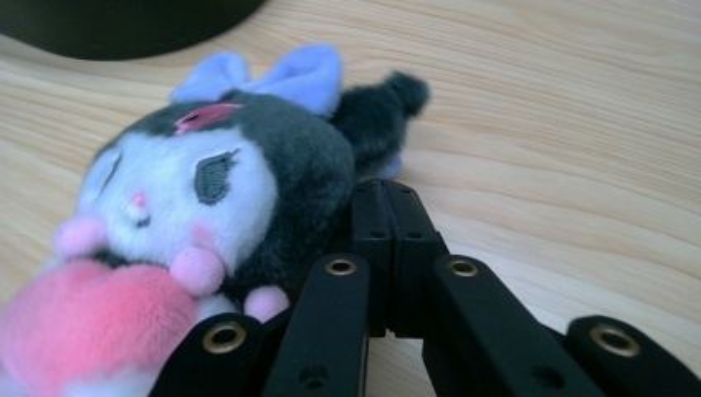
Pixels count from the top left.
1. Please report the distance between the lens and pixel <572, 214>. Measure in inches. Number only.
5.2
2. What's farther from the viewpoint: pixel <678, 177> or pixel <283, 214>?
pixel <678, 177>
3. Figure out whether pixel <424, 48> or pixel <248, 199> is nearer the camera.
pixel <248, 199>
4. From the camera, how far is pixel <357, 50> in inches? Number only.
6.9
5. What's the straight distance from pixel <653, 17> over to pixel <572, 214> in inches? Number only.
6.1
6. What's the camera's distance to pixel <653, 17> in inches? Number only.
7.9
